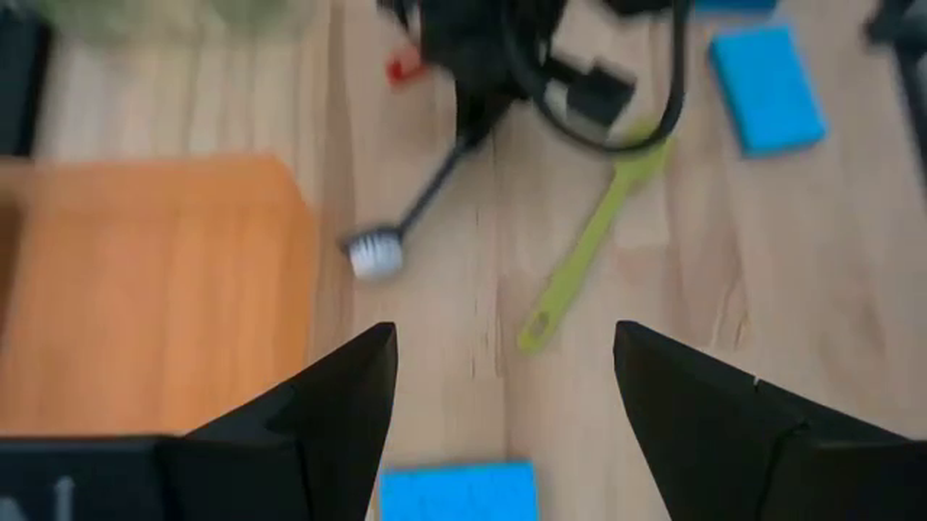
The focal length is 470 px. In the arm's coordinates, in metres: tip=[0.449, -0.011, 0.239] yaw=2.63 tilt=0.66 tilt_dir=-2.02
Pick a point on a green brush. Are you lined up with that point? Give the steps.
Green brush: pixel (639, 167)
Spot straight below the gripper: (500, 393)
Offset right in the picture ≈ 0.112 m
Offset up in the picture ≈ 0.168 m
Picture right, in the arm's axes = (cos(yaw), sin(yaw)) = (cos(2.63), sin(2.63)) = (-0.872, 0.490)
Picture up, in the arm's axes = (-sin(yaw), cos(yaw)) = (-0.490, -0.872)
Move = offset right × picture right + offset up × picture up = 0.112 × (-0.872, 0.490) + 0.168 × (-0.490, -0.872) = (-0.180, -0.092) m
Target = tip + move = (0.449, -0.011) + (-0.180, -0.092) = (0.269, -0.103) m
Distance to move = √((-0.180)² + (-0.092)²) = 0.202 m
Lined up (within 0.02 m)? 0.202 ≥ 0.02, so no
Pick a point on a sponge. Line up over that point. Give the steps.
Sponge: pixel (771, 99)
Spot straight below the gripper: (500, 393)
Offset right in the picture ≈ 0.219 m
Offset up in the picture ≈ 0.220 m
Picture right, in the arm's axes = (cos(yaw), sin(yaw)) = (cos(2.63), sin(2.63)) = (-0.872, 0.490)
Picture up, in the arm's axes = (-sin(yaw), cos(yaw)) = (-0.490, -0.872)
Move = offset right × picture right + offset up × picture up = 0.219 × (-0.872, 0.490) + 0.220 × (-0.490, -0.872) = (-0.299, -0.085) m
Target = tip + move = (0.449, -0.011) + (-0.299, -0.085) = (0.150, -0.096) m
Distance to move = √((-0.299)² + (-0.085)²) = 0.311 m
Lined up to begin with (within 0.02 m)? 0.311 ≥ 0.02, so no
